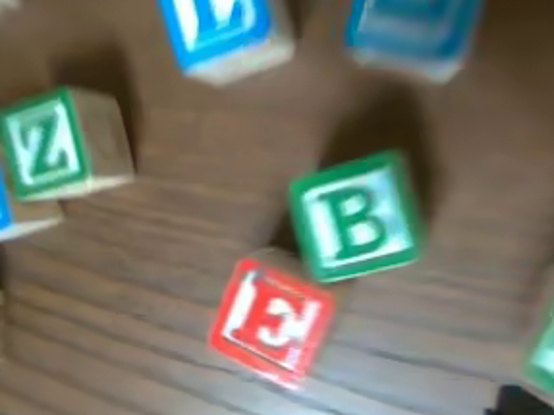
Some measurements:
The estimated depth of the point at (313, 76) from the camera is 202 mm.
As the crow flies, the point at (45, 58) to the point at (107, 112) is 40 mm.
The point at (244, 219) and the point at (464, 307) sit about 75 mm from each other.
